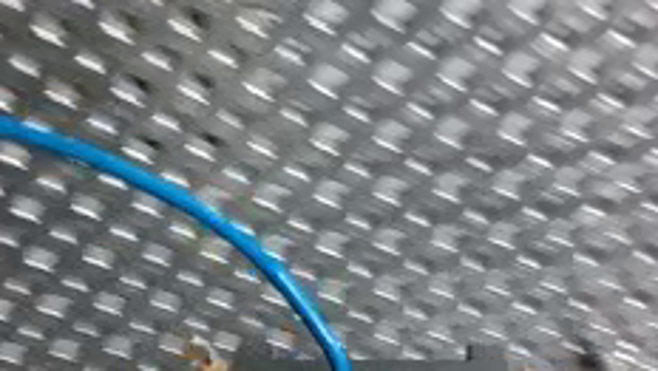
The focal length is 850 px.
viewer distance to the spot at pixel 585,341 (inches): 12
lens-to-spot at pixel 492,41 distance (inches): 10
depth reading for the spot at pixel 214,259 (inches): 11
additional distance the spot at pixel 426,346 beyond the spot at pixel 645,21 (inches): 2
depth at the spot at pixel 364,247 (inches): 11
